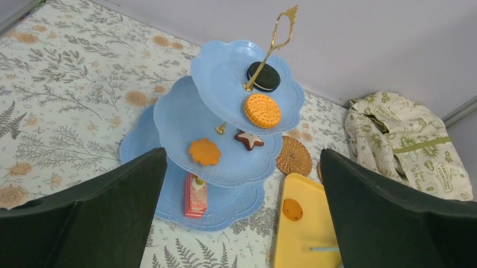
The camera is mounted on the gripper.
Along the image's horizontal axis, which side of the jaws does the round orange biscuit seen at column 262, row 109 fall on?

right

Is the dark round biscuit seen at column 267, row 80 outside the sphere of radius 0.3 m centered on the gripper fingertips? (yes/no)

no

